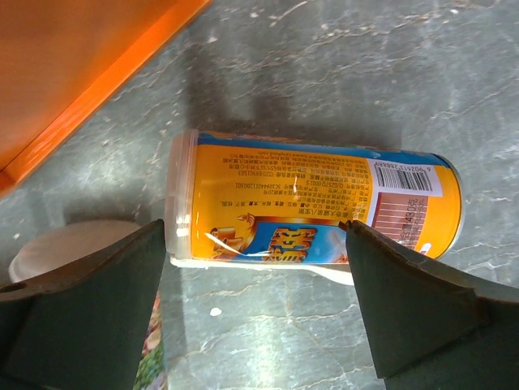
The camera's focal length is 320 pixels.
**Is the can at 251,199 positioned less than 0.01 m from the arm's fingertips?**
No.

